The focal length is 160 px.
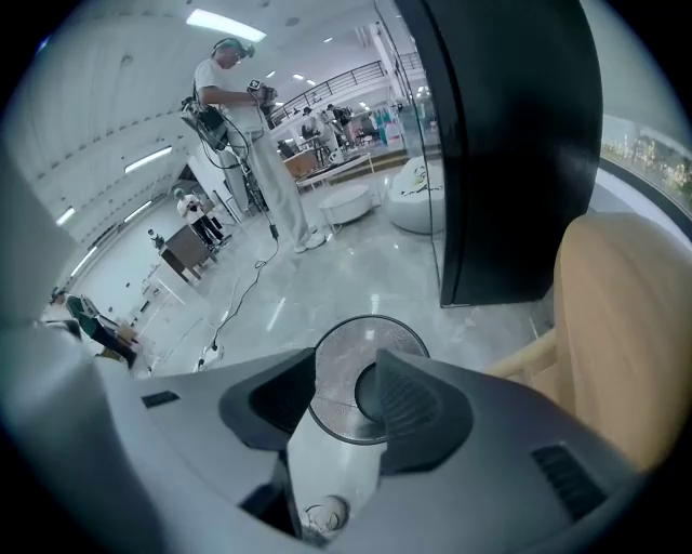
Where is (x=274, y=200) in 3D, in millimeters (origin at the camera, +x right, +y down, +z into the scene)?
(-465, -454, 966)

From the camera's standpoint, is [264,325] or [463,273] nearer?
[463,273]

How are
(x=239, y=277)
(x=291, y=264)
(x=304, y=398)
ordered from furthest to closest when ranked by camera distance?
(x=239, y=277) → (x=291, y=264) → (x=304, y=398)

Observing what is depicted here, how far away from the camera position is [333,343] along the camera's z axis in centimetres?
33.9

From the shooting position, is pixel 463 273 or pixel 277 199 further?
pixel 277 199

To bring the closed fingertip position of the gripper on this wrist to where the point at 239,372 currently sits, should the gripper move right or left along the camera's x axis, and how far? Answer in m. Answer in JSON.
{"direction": "left", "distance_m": 0.039}

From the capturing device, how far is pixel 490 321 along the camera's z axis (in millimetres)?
427

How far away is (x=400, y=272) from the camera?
73.7cm

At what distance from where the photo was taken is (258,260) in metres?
1.489

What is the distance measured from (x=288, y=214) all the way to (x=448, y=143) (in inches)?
41.14

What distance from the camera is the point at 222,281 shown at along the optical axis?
149.5 centimetres

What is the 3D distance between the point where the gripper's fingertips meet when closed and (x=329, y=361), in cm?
26.1

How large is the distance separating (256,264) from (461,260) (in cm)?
154.8

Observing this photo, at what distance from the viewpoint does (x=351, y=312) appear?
67.8 cm

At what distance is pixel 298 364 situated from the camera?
79 mm

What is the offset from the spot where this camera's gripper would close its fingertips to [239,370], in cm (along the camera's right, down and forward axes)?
(-4.1, -0.8, -4.7)

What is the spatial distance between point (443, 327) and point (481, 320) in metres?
0.134

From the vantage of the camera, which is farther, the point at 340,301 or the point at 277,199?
the point at 277,199

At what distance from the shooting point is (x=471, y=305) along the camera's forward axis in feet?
1.610

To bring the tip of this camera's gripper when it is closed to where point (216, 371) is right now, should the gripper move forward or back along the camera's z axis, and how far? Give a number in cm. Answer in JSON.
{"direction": "back", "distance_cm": 5.3}

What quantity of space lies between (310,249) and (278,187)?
1.618 ft

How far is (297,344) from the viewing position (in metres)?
0.652

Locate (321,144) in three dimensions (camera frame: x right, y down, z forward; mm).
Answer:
(-548, -2840, 3136)

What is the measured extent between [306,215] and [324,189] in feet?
3.473

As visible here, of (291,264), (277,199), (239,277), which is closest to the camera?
(277,199)

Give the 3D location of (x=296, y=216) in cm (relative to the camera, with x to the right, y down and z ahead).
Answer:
(-35.2, -38.5, 111.4)

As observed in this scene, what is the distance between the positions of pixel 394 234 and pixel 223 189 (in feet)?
16.780
